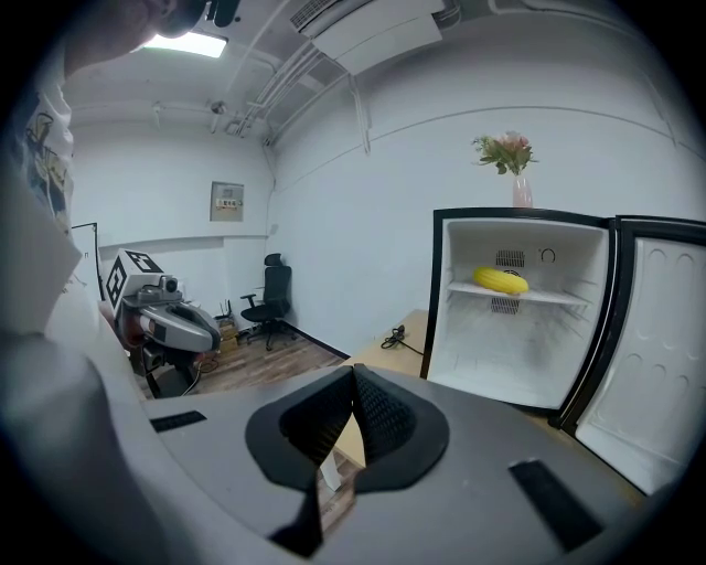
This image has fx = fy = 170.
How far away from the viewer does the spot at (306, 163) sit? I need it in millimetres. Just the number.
1755
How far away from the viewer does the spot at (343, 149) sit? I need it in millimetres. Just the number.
1389
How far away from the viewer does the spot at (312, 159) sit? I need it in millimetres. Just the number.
1678
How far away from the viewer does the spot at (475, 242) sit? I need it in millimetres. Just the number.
458
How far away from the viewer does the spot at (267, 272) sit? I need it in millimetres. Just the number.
2243
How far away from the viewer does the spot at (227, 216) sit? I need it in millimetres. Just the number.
1897
